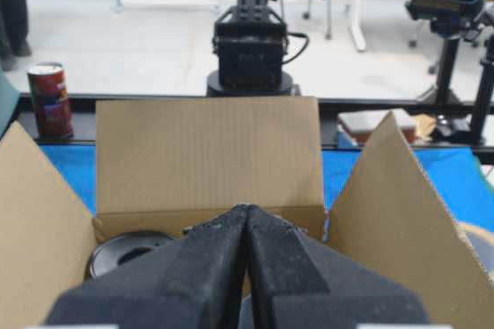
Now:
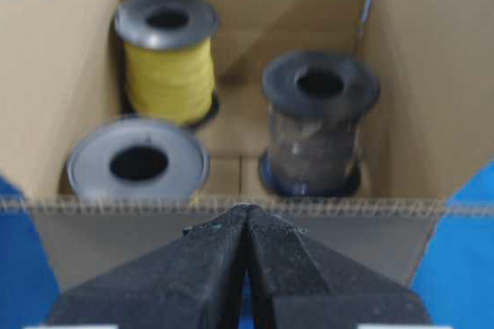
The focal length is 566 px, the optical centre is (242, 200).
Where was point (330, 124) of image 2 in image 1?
out of view
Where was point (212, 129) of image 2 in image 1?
out of view
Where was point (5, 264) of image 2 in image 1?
out of view
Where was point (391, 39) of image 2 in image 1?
hidden
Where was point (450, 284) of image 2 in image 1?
out of view
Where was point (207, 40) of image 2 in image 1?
hidden
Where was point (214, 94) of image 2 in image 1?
hidden
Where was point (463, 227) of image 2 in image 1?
out of view
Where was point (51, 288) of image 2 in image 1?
out of view
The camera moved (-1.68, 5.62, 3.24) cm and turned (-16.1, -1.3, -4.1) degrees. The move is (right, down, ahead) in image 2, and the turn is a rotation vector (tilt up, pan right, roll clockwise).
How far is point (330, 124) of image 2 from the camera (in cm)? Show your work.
In image 1: out of view, so can't triangulate
Estimated depth ≈ 35.0 cm
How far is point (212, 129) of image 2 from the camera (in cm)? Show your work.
In image 1: out of view, so can't triangulate
Estimated depth ≈ 47.8 cm
